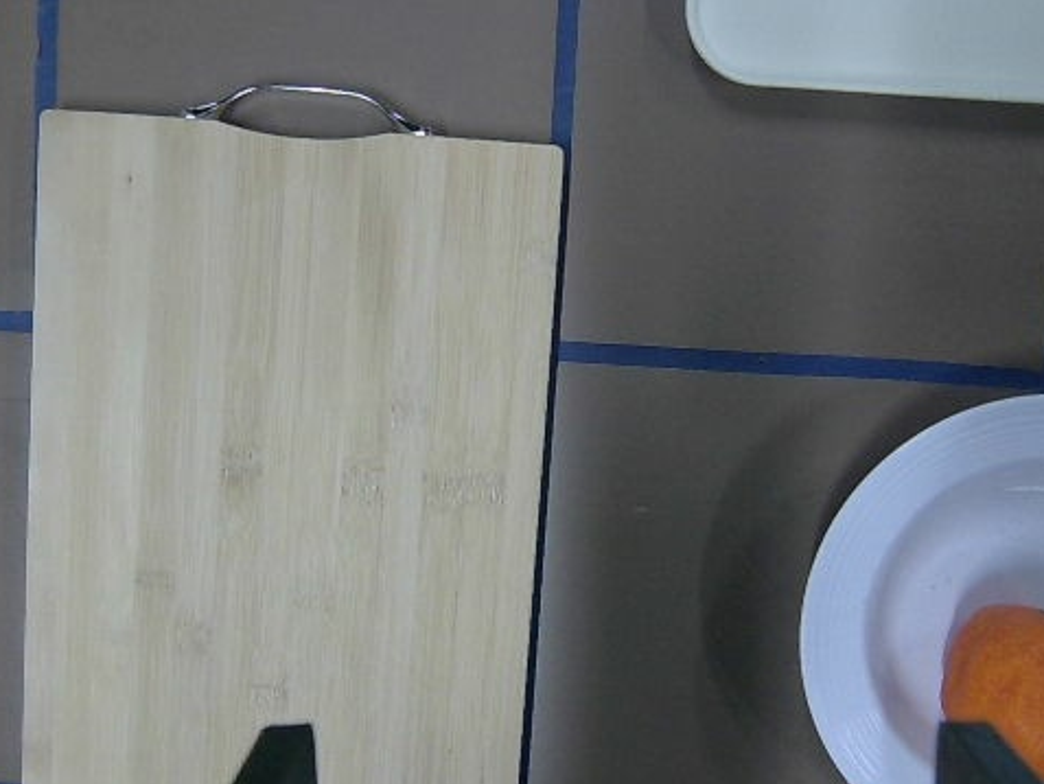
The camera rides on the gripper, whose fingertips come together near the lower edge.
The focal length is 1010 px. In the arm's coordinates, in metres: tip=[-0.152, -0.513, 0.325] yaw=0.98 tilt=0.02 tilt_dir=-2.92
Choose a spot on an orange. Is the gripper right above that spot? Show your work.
Orange: at (1029, 671)
Going straight down, the gripper lands at: (573, 440)
Error right in the image ≈ 0.193 m
Error up in the image ≈ -0.093 m
Image right, in the arm's axes = (cos(yaw), sin(yaw)) = (cos(0.98), sin(0.98)) = (0.557, 0.830)
Image up, in the arm's axes = (-sin(yaw), cos(yaw)) = (-0.830, 0.557)
Move = error right × image right + error up × image up = 0.193 × (0.557, 0.830) + (-0.093) × (-0.830, 0.557) = (0.185, 0.108) m
Target = tip + move = (-0.152, -0.513) + (0.185, 0.108) = (0.033, -0.405) m
Distance to move = √(0.185² + 0.108²) = 0.214 m
Lined up (within 0.02 m)? 0.214 ≥ 0.02, so no
